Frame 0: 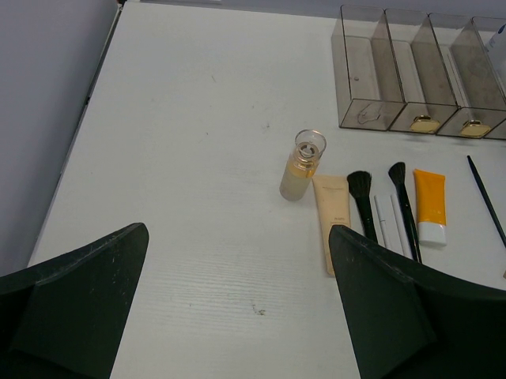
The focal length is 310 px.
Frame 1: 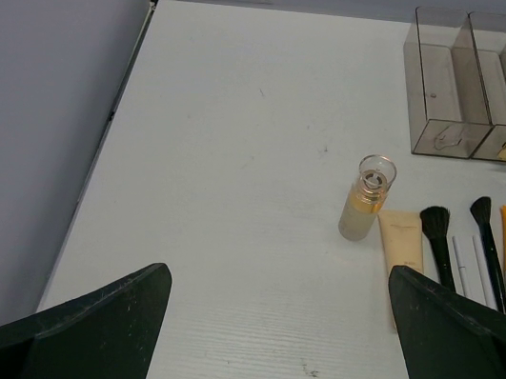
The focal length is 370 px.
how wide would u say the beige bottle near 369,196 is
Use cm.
3.6 centimetres, roughly.
